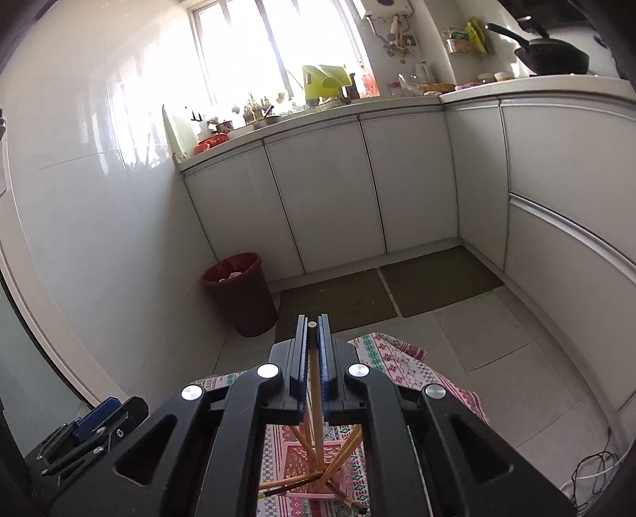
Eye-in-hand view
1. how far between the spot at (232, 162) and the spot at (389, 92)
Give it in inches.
My estimate is 41.4 in.
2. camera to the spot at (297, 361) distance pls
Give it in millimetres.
That's 86 mm.
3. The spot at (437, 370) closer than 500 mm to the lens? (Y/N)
N
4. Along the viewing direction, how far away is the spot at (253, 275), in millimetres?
It's roughly 903 mm from the lens.
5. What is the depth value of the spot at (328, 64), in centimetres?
About 106.1 cm.
